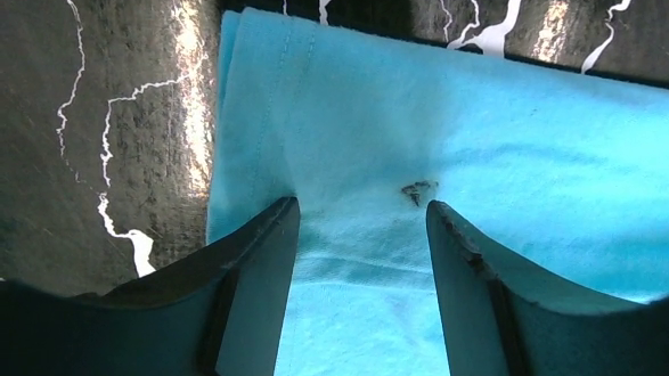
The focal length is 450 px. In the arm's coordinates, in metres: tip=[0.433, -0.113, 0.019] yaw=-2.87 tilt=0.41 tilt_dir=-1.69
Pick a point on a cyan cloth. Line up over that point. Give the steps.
Cyan cloth: pixel (479, 160)
Spot straight below the gripper: (358, 200)
Gap right in the image ≈ 0.041 m
Gap up in the image ≈ 0.013 m
Image right, in the arm's axes = (cos(yaw), sin(yaw)) = (cos(-2.87), sin(-2.87)) = (-0.963, -0.268)
Image up, in the arm's axes = (-sin(yaw), cos(yaw)) = (0.268, -0.963)
Move = gap right * image right + gap up * image up = 0.041 * (-0.963, -0.268) + 0.013 * (0.268, -0.963) = (-0.036, -0.024) m
Goal = tip + move = (0.433, -0.113) + (-0.036, -0.024) = (0.397, -0.137) m
Distance to move = sqrt((-0.036)^2 + (-0.024)^2) = 0.043 m
Lined up to begin with (within 0.02 m)? 0.043 >= 0.02, so no
